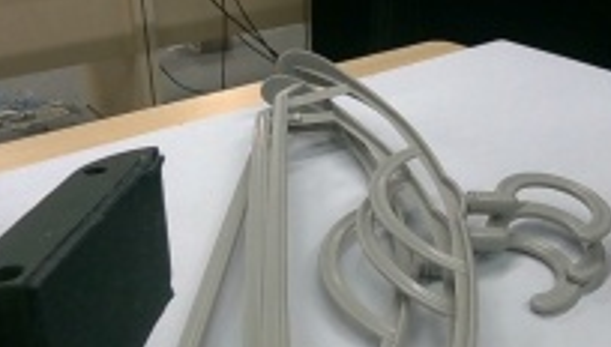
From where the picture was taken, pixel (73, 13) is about 169cm away.
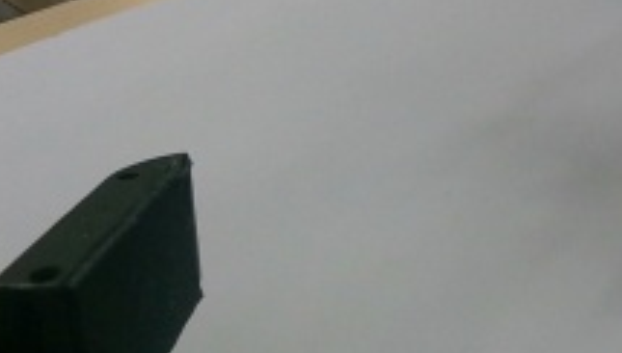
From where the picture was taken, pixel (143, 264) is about 8cm away.
